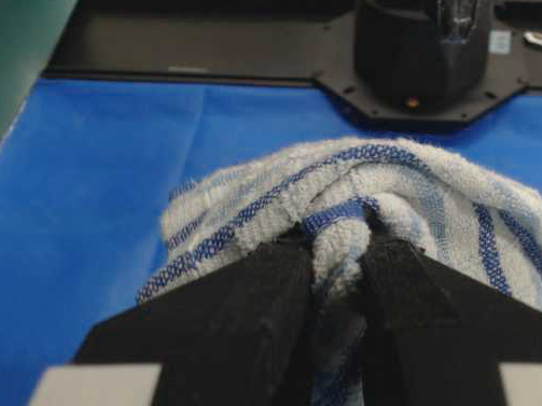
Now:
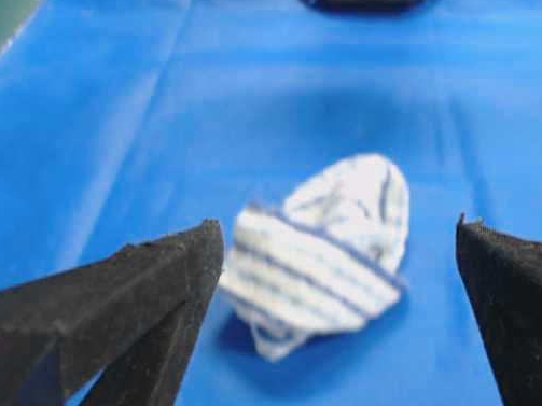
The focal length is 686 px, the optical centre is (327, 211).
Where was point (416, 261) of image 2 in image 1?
out of view
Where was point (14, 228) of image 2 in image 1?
out of view
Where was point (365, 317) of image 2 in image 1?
out of view
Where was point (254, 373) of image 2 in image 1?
out of view
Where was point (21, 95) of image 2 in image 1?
out of view
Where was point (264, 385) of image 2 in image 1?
out of view
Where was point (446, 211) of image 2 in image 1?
out of view
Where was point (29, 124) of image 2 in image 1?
out of view
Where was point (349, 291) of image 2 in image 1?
out of view
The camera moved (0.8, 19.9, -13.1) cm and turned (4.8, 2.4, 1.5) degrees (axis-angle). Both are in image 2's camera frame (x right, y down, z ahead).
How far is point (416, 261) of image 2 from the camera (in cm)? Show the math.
In image 1: out of view, so can't triangulate
Depth by eye ≈ 46.7 cm
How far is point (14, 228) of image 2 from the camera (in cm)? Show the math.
In image 1: out of view, so can't triangulate
Depth by eye ≈ 49.8 cm
